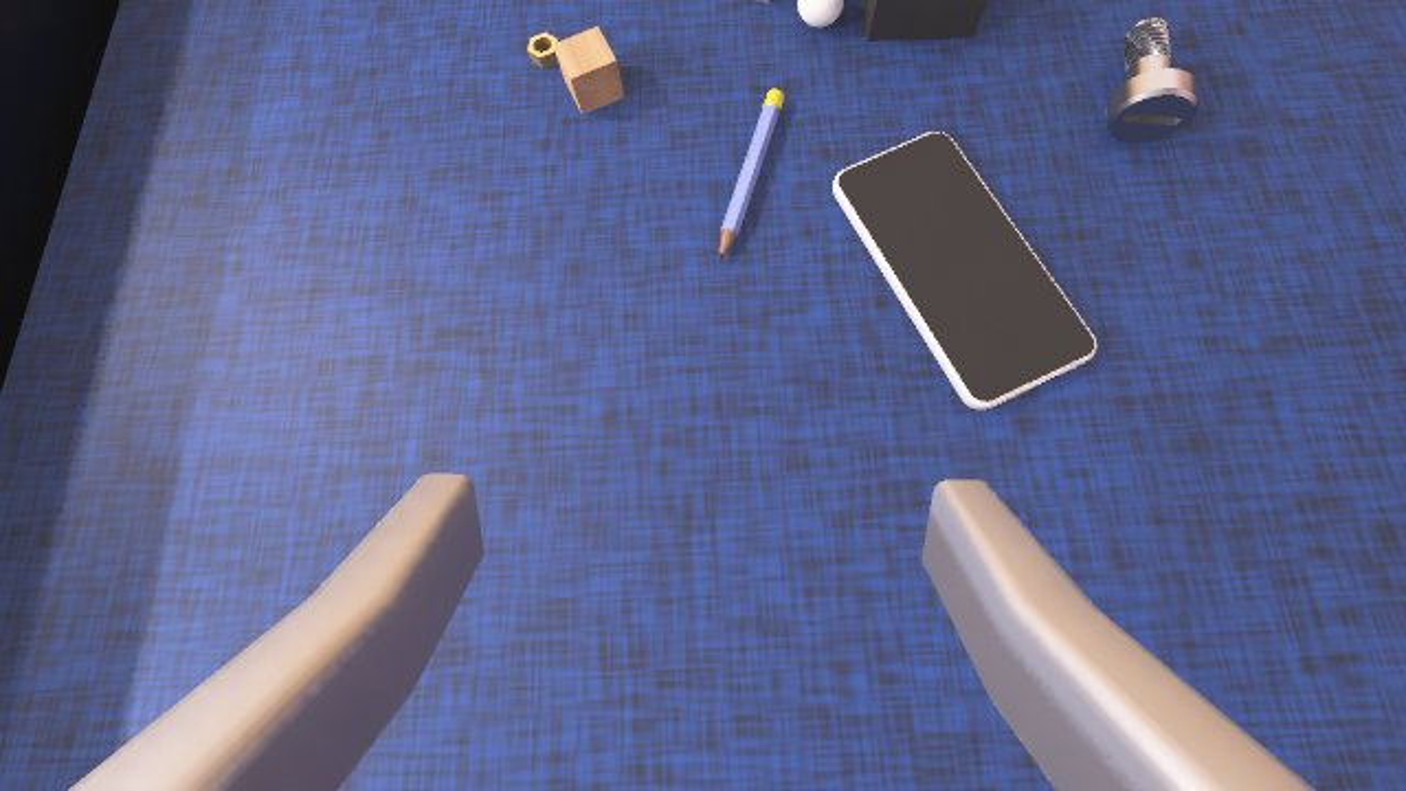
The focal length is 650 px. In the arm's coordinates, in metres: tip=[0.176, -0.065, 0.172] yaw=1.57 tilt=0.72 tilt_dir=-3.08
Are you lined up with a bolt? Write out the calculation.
Bolt: pixel (1150, 88)
Where the gripper would land if lowered vertically: (728, 578)
Offset right in the picture ≈ 0.204 m
Offset up in the picture ≈ 0.228 m
Picture right, in the arm's axes = (cos(yaw), sin(yaw)) = (cos(1.57), sin(1.57)) = (0.001, 1.000)
Picture up, in the arm's axes = (-sin(yaw), cos(yaw)) = (-1.000, 0.001)
Move = offset right × picture right + offset up × picture up = 0.204 × (0.001, 1.000) + 0.228 × (-1.000, 0.001) = (-0.228, 0.204) m
Target = tip + move = (0.176, -0.065) + (-0.228, 0.204) = (-0.052, 0.139) m
Distance to move = √((-0.228)² + 0.204²) = 0.306 m
Lined up (within 0.02 m)? 0.306 ≥ 0.02, so no
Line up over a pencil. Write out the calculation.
Pencil: pixel (750, 170)
Where the gripper would land if lowered vertically: (728, 578)
Offset right in the picture ≈ 0.012 m
Offset up in the picture ≈ 0.208 m
Picture right, in the arm's axes = (cos(yaw), sin(yaw)) = (cos(1.57), sin(1.57)) = (0.001, 1.000)
Picture up, in the arm's axes = (-sin(yaw), cos(yaw)) = (-1.000, 0.001)
Move = offset right × picture right + offset up × picture up = 0.012 × (0.001, 1.000) + 0.208 × (-1.000, 0.001) = (-0.208, 0.012) m
Target = tip + move = (0.176, -0.065) + (-0.208, 0.012) = (-0.032, -0.053) m
Distance to move = √((-0.208)² + 0.012²) = 0.208 m
Lined up already (within 0.02 m)? 0.208 ≥ 0.02, so no
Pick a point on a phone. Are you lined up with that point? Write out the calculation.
Phone: pixel (963, 271)
Where the gripper would land if lowered vertically: (728, 578)
Offset right in the picture ≈ 0.115 m
Offset up in the picture ≈ 0.146 m
Picture right, in the arm's axes = (cos(yaw), sin(yaw)) = (cos(1.57), sin(1.57)) = (0.001, 1.000)
Picture up, in the arm's axes = (-sin(yaw), cos(yaw)) = (-1.000, 0.001)
Move = offset right × picture right + offset up × picture up = 0.115 × (0.001, 1.000) + 0.146 × (-1.000, 0.001) = (-0.146, 0.115) m
Target = tip + move = (0.176, -0.065) + (-0.146, 0.115) = (0.030, 0.050) m
Distance to move = √((-0.146)² + 0.115²) = 0.186 m
Lined up (within 0.02 m)? 0.186 ≥ 0.02, so no
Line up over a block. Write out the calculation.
Block: pixel (589, 69)
Where the gripper would land if lowered vertically: (728, 578)
Offset right in the picture ≈ -0.073 m
Offset up in the picture ≈ 0.260 m
Picture right, in the arm's axes = (cos(yaw), sin(yaw)) = (cos(1.57), sin(1.57)) = (0.001, 1.000)
Picture up, in the arm's axes = (-sin(yaw), cos(yaw)) = (-1.000, 0.001)
Move = offset right × picture right + offset up × picture up = -0.073 × (0.001, 1.000) + 0.260 × (-1.000, 0.001) = (-0.260, -0.073) m
Target = tip + move = (0.176, -0.065) + (-0.260, -0.073) = (-0.084, -0.138) m
Distance to move = √((-0.260)² + (-0.073)²) = 0.270 m
Lined up already (within 0.02 m)? 0.270 ≥ 0.02, so no
